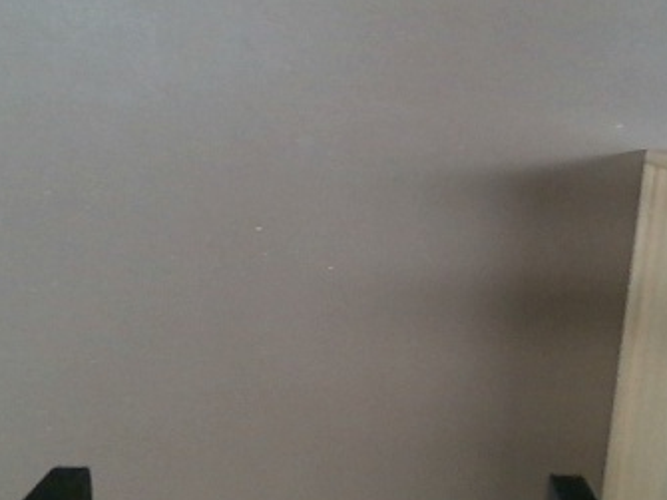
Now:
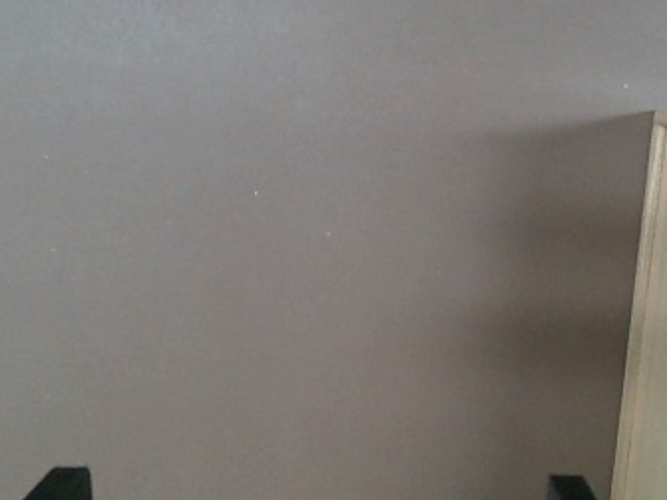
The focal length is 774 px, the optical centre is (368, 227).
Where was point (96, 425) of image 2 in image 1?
[99, 456]
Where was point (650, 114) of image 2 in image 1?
[641, 153]
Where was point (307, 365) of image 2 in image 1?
[309, 395]
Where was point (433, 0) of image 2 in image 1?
[433, 42]
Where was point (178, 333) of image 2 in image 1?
[181, 366]
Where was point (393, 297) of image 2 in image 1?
[393, 329]
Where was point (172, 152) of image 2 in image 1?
[174, 189]
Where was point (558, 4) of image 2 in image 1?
[555, 47]
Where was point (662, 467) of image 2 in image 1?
[653, 493]
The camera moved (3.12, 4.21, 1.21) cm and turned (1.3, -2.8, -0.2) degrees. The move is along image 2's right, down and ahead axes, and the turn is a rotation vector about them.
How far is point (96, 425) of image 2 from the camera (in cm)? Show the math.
Match in image 1: (99, 456)
Lens distortion: small
Corrected for the turn = (99, 456) rotated by (-1.3, 2.8, 0.2) degrees = (138, 471)
Shift in y = 471 - 425 = 46 px
Pixels from centre = 471 - 227 = 244 px
Depth = (focal length * move down - pixels from centre * move ahead) / shift = (774 * 4.21 - 244 * 1.21) / 46 = (3258.54 - 295.24) / 46 = 2963.3 / 46 = 64.4 cm
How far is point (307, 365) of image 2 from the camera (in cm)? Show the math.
Match in image 1: (309, 395)
Lens distortion: small
Corrected for the turn = (309, 395) rotated by (-1.3, 2.8, 0.2) degrees = (346, 413)
Shift in y = 413 - 365 = 48 px
Pixels from centre = 413 - 227 = 186 px
Depth = (focal length * move down - pixels from centre * move ahead) / shift = (774 * 4.21 - 186 * 1.21) / 48 = (3258.54 - 225.06) / 48 = 3033.48 / 48 = 63.2 cm
